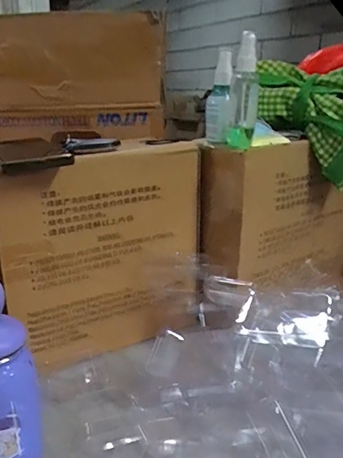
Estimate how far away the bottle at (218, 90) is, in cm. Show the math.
Edge pixels: (221, 50), (215, 143)
Real size ≈ 12.5 cm
Apparent size = √((221 − 215)² + (143 − 50)²) = 93 px
Focal length ≈ 430 px
Depth = focal length × real size ÷ apparent size = 430 × 12.5 ÷ 93 = 57.8 cm
